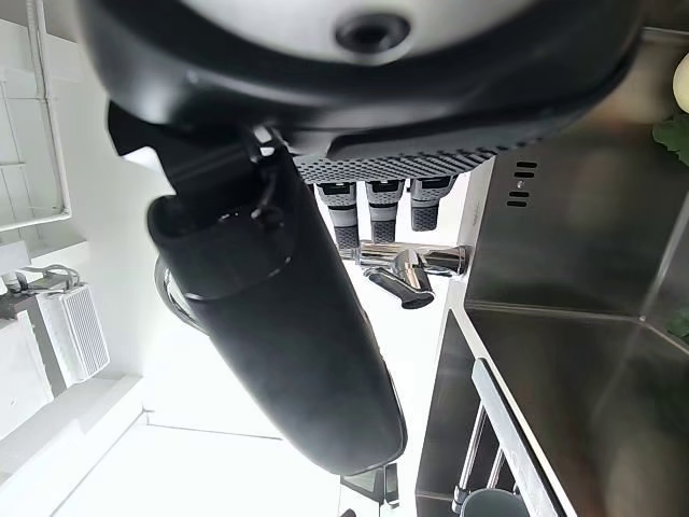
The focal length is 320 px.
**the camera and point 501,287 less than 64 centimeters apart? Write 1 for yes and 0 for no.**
1

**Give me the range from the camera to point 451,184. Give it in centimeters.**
That's 14.7 centimeters.

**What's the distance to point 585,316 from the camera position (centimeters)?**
35.8 centimeters or so.

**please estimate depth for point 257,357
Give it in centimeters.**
About 6.4 centimeters.

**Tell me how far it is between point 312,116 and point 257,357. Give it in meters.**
Somewhere around 0.045 meters.

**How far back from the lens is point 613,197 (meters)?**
Looks like 0.314 meters.

